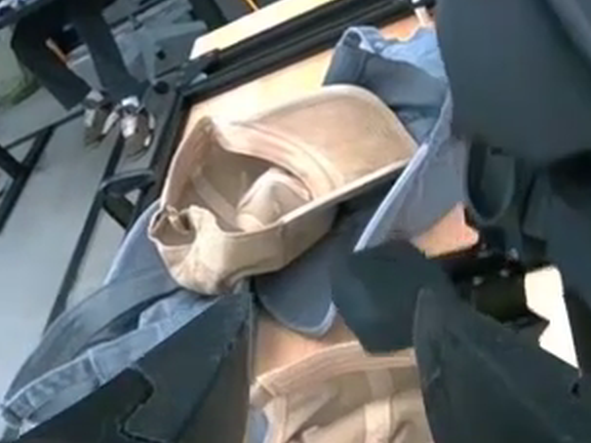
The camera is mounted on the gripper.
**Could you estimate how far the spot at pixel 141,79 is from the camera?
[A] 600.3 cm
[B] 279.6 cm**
[B] 279.6 cm

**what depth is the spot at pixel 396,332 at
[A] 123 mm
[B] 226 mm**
[B] 226 mm

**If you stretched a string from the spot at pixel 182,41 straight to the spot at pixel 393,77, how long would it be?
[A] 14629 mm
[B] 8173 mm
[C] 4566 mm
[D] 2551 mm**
[D] 2551 mm

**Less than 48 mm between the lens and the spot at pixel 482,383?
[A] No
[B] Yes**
[A] No

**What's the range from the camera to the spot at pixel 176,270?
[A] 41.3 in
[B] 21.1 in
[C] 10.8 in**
[B] 21.1 in

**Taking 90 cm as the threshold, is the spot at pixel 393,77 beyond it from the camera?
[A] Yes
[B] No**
[B] No

